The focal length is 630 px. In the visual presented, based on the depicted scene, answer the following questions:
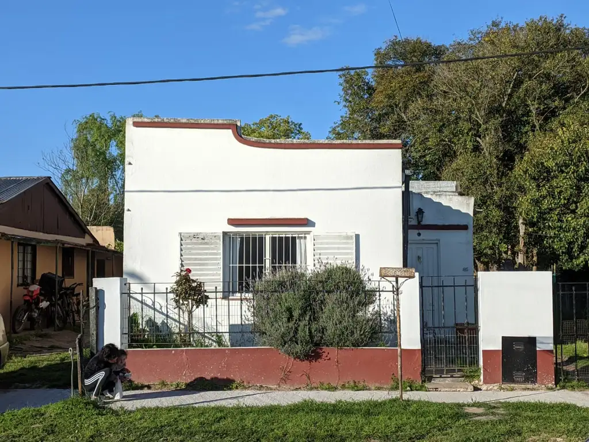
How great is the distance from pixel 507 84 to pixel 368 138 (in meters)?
6.79

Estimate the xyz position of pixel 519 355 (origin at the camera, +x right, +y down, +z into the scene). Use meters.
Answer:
(3.39, 2.02, 9.46)

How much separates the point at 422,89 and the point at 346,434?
66.5 ft

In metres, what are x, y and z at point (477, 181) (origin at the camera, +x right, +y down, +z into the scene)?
(5.89, -1.29, 20.20)

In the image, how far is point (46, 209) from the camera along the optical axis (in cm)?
1856

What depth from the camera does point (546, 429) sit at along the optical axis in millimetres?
7043

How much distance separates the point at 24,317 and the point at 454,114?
1517 cm

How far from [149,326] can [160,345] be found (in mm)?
816

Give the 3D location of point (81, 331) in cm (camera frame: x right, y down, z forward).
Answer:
(-306, 159, 905)

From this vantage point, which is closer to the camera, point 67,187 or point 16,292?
point 16,292

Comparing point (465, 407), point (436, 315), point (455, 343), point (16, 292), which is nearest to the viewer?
point (465, 407)

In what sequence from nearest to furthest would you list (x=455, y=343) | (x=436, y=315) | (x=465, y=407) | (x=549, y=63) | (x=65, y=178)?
1. (x=465, y=407)
2. (x=455, y=343)
3. (x=436, y=315)
4. (x=549, y=63)
5. (x=65, y=178)

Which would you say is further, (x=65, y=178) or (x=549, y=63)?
(x=65, y=178)

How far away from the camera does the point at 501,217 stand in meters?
19.8

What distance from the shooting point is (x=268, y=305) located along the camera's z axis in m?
9.84

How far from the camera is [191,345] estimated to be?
10070mm

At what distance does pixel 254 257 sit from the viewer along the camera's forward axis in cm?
1177

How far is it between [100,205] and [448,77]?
24086 mm

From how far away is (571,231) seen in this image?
1571cm

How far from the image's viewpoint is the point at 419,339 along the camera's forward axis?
31.4 ft

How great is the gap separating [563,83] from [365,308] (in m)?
14.3

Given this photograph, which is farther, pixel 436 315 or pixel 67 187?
pixel 67 187

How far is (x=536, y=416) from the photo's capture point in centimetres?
759
